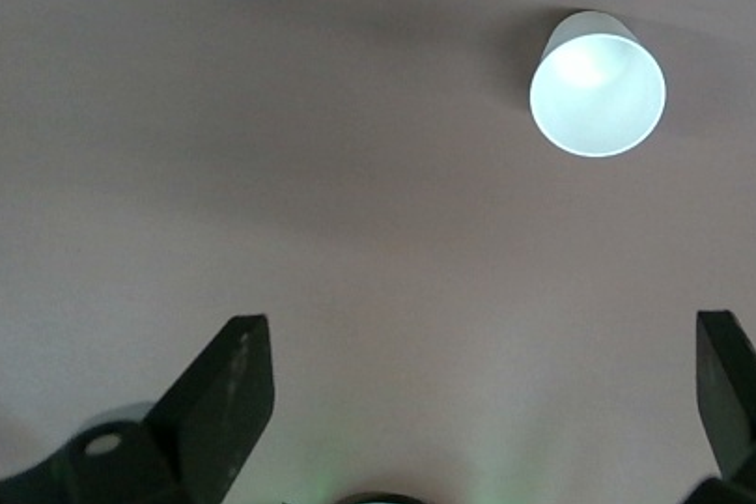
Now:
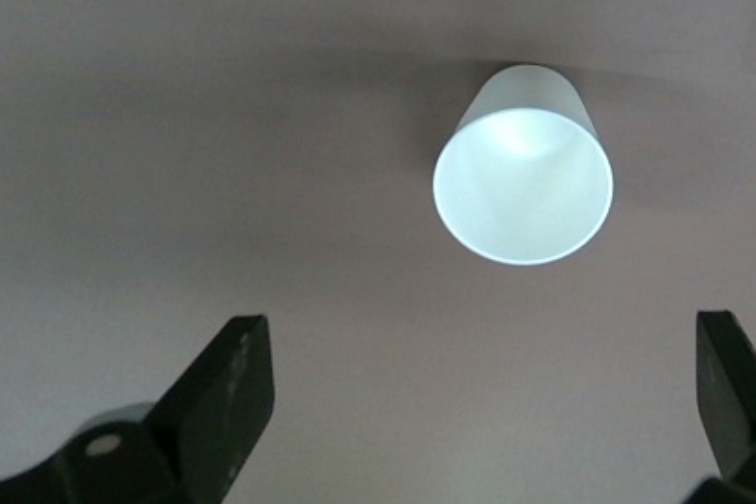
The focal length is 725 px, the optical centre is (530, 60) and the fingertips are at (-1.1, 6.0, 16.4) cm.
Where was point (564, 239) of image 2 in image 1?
[621, 139]
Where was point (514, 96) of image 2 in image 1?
[592, 26]
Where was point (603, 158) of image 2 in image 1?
[661, 76]
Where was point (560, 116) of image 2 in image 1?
[632, 42]
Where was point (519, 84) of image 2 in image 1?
[593, 21]
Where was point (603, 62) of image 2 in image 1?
[653, 14]
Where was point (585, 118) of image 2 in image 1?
[645, 48]
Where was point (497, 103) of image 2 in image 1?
[580, 30]
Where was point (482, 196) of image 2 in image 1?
[556, 106]
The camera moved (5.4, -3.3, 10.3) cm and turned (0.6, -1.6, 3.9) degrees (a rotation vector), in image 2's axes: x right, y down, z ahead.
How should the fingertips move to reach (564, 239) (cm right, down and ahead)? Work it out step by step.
Same point in image 1: (621, 139)
Lens distortion: small
Without the rotation = (621, 139) rotated by (-0.6, 1.6, -3.9) degrees = (647, 140)
Disparity in y = 140 - 239 = -99 px
Pixels from centre = 140 - 60 = 80 px
Depth = (focal length · move down - pixels from centre · move ahead) / disparity = (725 · (-3.3) - 80 · 10.3) / (-99) = (-2392.5 - 824) / (-99) = -3216.5 / (-99) = 32.5 cm
Right of the camera = (x - centre x) · depth / focal length = (564 - 530) · 32.5 / 725 = 1.5 cm
Down from the camera = (y - centre y) · depth / focal length = (239 - 60) · 32.5 / 725 = 8.0 cm
Offset = (right, down, depth) - fingertips = (1.5, 8.0, 32.5) - (-1.1, 6.0, 16.4) = (2.6, 2.0, 16.1) cm
Between the fingers? no
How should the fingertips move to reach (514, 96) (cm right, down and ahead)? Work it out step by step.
Same point in image 1: (592, 26)
Lens distortion: small
Without the rotation = (592, 26) rotated by (-0.6, 1.6, -3.9) degrees = (610, 29)
Disparity in x = 610 - 514 = 96 px
Pixels from centre = 610 - 530 = 80 px
Depth = (focal length · move right - pixels from centre · move ahead) / disparity = (725 · 5.4 - 80 · 10.3) / 96 = (3915 - 824) / 96 = 3091 / 96 = 32.2 cm
Right of the camera = (x - centre x) · depth / focal length = (514 - 530) · 32.2 / 725 = -0.7 cm
Down from the camera = (y - centre y) · depth / focal length = (96 - 60) · 32.2 / 725 = 1.6 cm
Offset = (right, down, depth) - fingertips = (-0.7, 1.6, 32.2) - (-1.1, 6.0, 16.4) = (0.4, -4.4, 15.8) cm
Between the fingers? no
